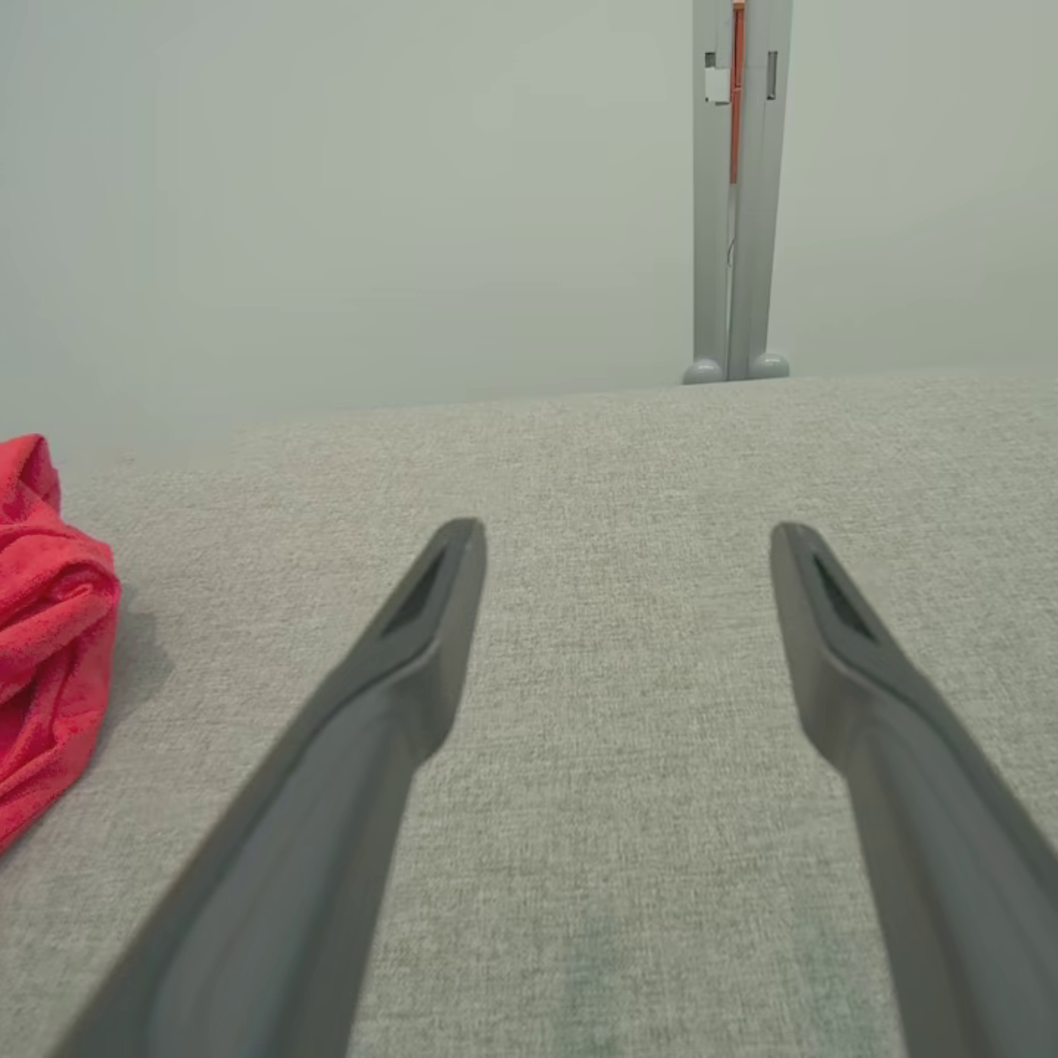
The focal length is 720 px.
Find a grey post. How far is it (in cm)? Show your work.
Position in the image: (751, 190)
Edges: (692, 192), (779, 192)
Size in pixels = 779 - 692 = 87 px
Physical size: about 7.6 cm
Distance = focal length * physical size / size in pixels = 720 * 7.6 / 87 = 62.9 cm
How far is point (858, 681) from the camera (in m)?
0.08
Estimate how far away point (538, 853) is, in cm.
16.9
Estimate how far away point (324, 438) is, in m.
0.36
